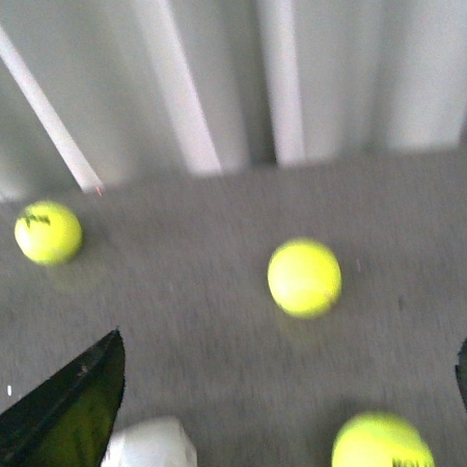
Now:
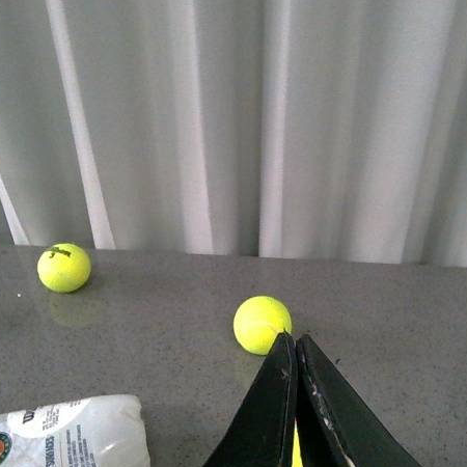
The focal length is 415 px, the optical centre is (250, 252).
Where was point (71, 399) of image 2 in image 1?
hidden
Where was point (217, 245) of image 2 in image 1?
[225, 160]
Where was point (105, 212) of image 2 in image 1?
[77, 148]
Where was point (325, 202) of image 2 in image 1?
[354, 81]
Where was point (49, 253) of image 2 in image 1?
[24, 222]
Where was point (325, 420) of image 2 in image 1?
on the gripper
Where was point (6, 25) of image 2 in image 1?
out of view
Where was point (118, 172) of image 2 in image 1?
[77, 94]
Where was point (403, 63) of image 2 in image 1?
out of view
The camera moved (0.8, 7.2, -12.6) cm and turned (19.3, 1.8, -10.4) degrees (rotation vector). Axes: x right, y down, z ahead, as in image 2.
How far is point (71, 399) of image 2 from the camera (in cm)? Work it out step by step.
Match in image 1: hidden, so can't triangulate
Depth by eye ≈ 43.4 cm
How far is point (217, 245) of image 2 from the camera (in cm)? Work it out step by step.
Match in image 1: (225, 160)
Lens distortion: small
Without the rotation = (225, 160) rotated by (-19.3, -1.8, 10.4) degrees = (217, 297)
Parallax in y = 297 - 245 = 52 px
Pixels from centre = 297 - 252 = 45 px
Depth = (focal length × move down - pixels from centre × move ahead) / parallax = (415 × 7.2 - 45 × (-12.6)) / 52 = (2988 - (-567)) / 52 = 3555 / 52 = 68.4 cm
